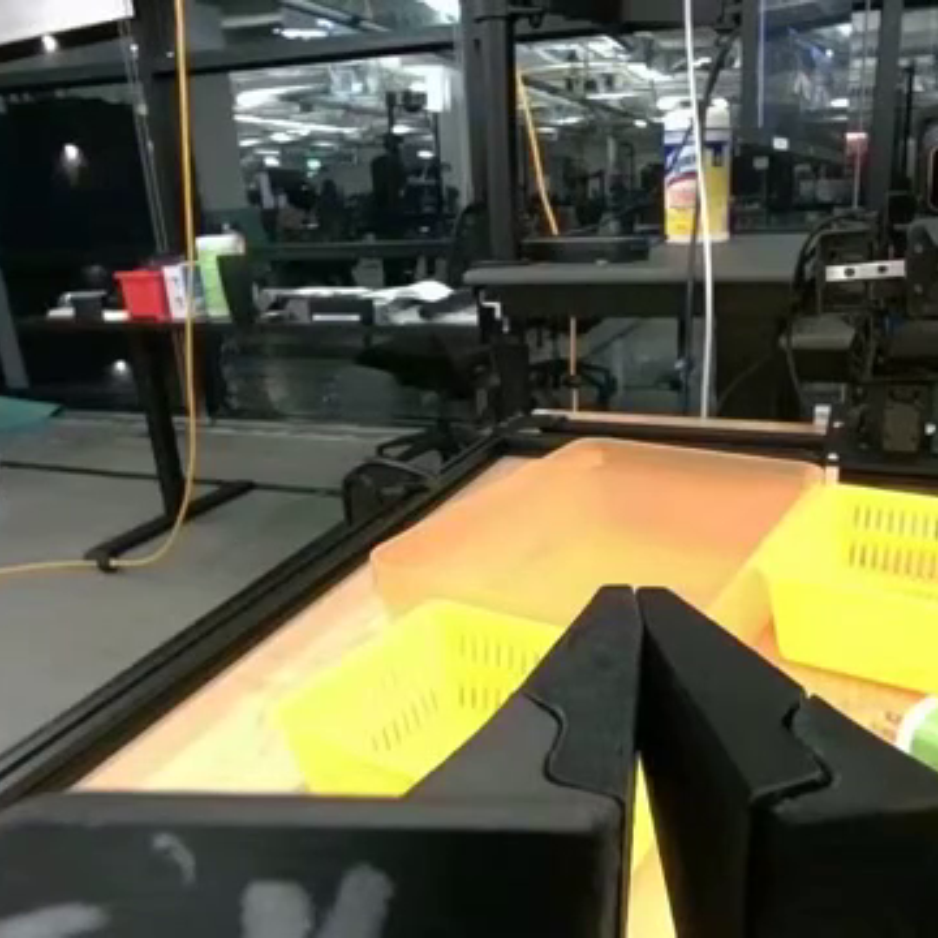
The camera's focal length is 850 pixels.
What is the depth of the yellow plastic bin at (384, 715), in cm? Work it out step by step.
Real span ≈ 11.5 cm
Edges: (302, 774), (525, 621)
Apparent span = √((525 − 302)² + (774 − 621)²) = 270 px
Depth = focal length × real span ÷ apparent span = 850 × 11.5 ÷ 270 = 36.2 cm
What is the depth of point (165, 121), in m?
3.619
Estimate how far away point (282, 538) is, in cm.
290.3
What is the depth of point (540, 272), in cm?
115.1
